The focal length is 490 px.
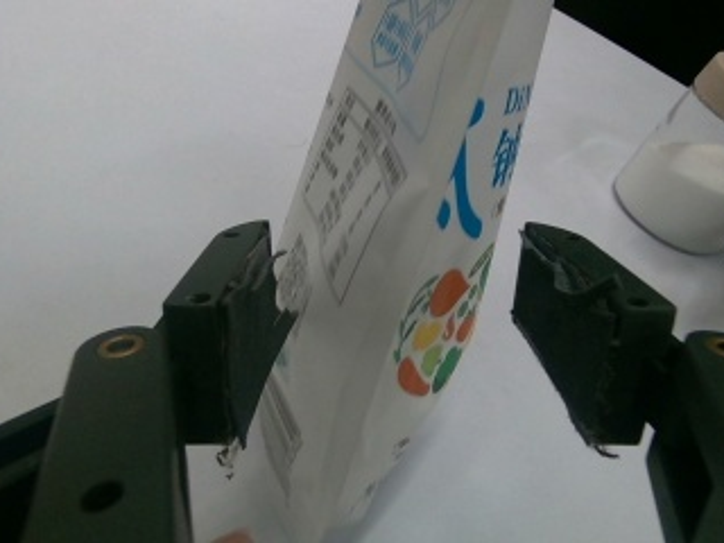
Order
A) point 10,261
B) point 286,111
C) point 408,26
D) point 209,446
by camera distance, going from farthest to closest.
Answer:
point 286,111
point 10,261
point 209,446
point 408,26

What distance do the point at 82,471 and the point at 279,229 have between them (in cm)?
17.6

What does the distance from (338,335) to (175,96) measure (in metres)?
0.22

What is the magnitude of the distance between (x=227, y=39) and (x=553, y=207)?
23.7 centimetres

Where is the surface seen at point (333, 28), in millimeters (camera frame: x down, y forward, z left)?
(-190, 382, 22)

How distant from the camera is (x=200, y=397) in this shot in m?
0.08

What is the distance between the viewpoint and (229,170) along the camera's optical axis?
0.790 feet

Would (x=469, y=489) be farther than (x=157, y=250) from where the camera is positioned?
No

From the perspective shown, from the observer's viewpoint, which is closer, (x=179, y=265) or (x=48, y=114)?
(x=179, y=265)

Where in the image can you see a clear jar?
(720,170)

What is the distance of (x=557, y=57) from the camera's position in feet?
1.54

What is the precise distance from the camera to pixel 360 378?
107mm

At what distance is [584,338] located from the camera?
8.5 cm

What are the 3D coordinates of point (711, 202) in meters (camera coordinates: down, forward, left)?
(-0.039, 0.277, -0.199)

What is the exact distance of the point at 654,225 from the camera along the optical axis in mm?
301

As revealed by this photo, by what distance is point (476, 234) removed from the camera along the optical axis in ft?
0.37

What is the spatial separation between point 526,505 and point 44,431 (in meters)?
0.15

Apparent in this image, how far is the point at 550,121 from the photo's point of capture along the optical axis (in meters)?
0.38
